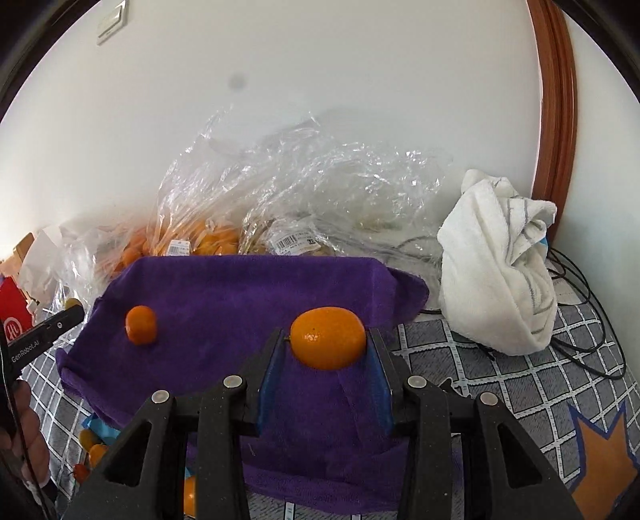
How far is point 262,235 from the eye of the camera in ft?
0.95

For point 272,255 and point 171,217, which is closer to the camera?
point 272,255

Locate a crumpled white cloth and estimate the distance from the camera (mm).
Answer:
(496, 272), 163 mm

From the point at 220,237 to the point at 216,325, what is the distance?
0.14 m

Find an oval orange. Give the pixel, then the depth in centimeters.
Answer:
[328, 337], 10.2 centimeters

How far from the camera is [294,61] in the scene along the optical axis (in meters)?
0.25

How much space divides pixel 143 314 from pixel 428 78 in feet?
1.54

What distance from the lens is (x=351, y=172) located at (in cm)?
28.0

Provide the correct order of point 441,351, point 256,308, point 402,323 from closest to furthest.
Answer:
point 441,351, point 402,323, point 256,308

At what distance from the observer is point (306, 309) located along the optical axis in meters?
0.24

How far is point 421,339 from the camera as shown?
0.651 ft

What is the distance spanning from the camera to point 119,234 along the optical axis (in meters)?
0.32

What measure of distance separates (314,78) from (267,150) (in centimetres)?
12.8

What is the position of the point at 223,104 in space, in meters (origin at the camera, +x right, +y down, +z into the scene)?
(-0.153, -0.253, 0.284)

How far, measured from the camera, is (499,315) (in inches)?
6.08

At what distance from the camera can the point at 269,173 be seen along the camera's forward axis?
1.037 ft

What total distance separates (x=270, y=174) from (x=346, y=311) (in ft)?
0.88

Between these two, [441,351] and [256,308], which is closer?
[441,351]

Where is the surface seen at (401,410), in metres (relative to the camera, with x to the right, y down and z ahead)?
(0.024, 0.044, 0.067)
